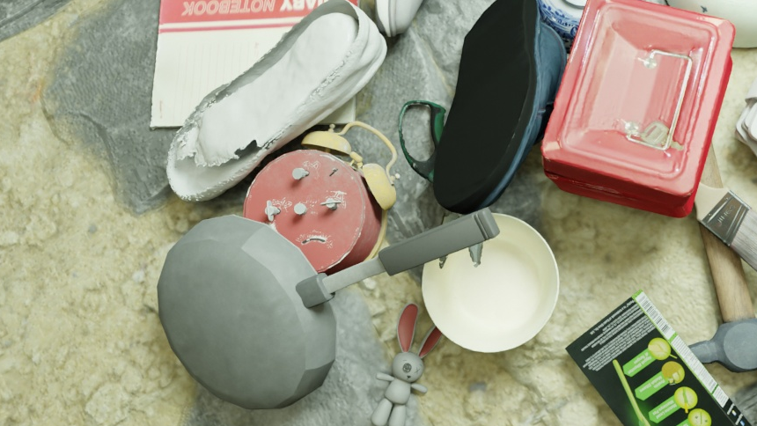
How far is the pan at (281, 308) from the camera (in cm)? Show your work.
Edges: (173, 246), (494, 237)
Real size ≈ 25.6 cm
Size in pixels = sqrt((494 - 173)^2 + (246 - 237)^2) = 321 px
Focal length ≈ 810 px
Depth = focal length * real size / size in pixels = 810 * 25.6 / 321 = 64.6 cm
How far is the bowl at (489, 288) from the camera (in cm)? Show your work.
Edges: (437, 328), (549, 245)
Real size ≈ 12.1 cm
Size in pixels = sqrt((549 - 437)^2 + (328 - 245)^2) = 139 px
Depth = focal length * real size / size in pixels = 810 * 12.1 / 139 = 70.5 cm
